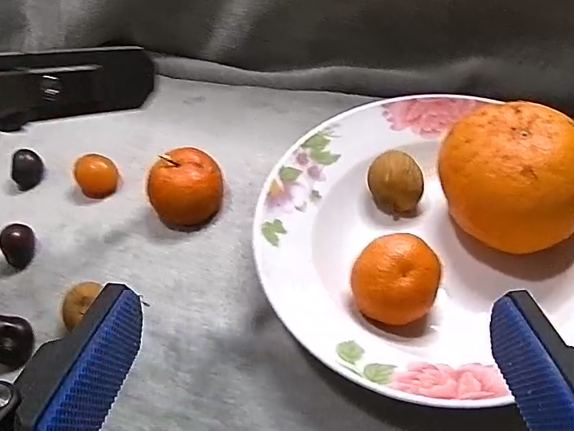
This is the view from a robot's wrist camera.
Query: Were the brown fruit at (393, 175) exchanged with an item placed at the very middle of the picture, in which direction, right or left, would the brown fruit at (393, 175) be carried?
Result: left
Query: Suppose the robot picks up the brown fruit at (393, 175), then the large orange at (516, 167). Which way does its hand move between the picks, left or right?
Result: right
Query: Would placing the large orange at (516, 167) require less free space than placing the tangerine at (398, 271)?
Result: no
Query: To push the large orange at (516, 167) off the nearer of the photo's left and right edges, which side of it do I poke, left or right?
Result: left
